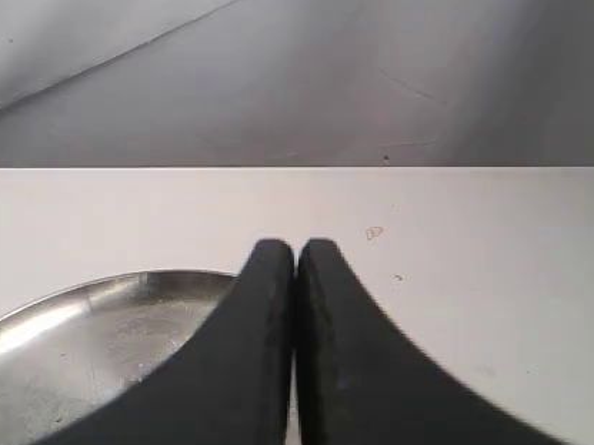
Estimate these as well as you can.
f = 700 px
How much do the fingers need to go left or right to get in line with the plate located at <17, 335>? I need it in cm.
My estimate is 17.0 centimeters left.
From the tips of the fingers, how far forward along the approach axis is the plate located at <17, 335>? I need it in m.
Still 0.283 meters.
